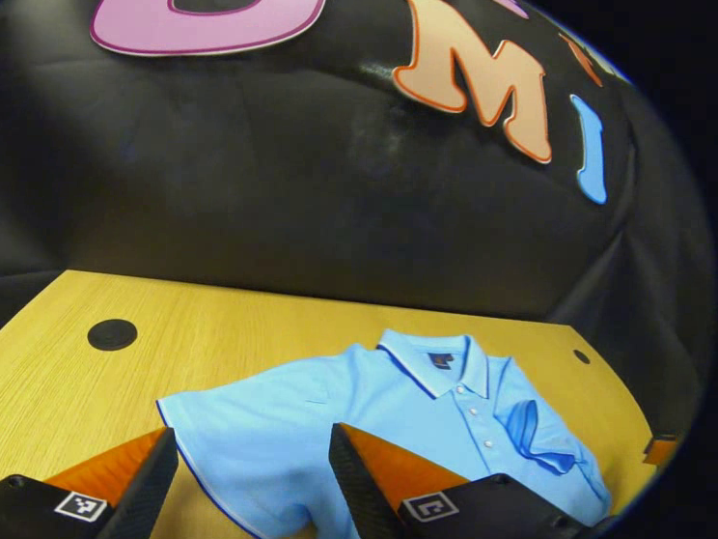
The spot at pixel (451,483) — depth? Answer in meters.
It's roughly 0.085 m from the lens.
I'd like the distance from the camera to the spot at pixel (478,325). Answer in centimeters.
Roughly 47.2 cm from the viewpoint.
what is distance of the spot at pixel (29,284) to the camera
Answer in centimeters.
It's about 22.2 cm away.
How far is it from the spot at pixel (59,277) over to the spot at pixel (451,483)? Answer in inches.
About 17.1 in.
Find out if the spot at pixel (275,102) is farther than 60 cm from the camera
nope
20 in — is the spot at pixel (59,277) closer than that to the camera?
yep
